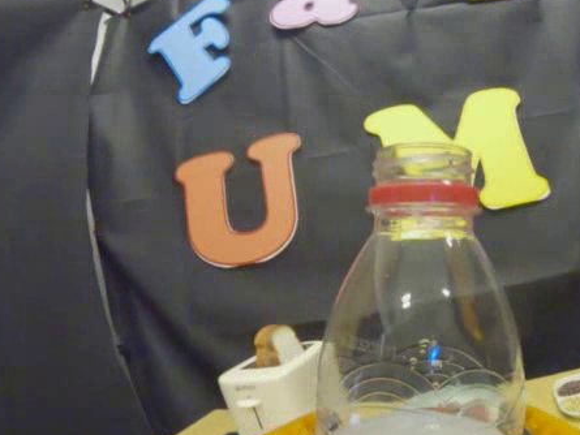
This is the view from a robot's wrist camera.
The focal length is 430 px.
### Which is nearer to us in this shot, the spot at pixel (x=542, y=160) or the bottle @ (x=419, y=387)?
the bottle @ (x=419, y=387)

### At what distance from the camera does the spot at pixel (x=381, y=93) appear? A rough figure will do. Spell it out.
eighty-nine centimetres

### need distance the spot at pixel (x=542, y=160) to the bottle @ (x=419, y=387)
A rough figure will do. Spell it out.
eighty-three centimetres

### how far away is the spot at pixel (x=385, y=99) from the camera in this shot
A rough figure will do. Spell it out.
eighty-eight centimetres

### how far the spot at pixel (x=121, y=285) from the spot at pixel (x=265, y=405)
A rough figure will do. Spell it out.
sixty-three centimetres

